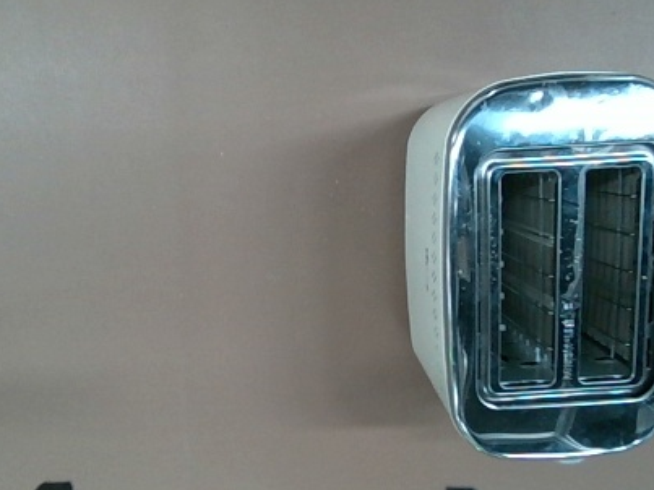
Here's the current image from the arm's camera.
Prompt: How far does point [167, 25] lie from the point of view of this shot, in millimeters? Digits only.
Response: 539

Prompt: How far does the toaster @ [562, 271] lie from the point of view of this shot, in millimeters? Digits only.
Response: 408

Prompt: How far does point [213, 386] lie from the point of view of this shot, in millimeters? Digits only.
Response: 585

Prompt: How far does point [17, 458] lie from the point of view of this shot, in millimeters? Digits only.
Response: 584

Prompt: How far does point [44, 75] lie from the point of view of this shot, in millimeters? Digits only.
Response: 540

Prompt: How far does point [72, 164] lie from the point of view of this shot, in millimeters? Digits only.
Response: 550

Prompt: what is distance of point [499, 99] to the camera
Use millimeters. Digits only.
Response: 384

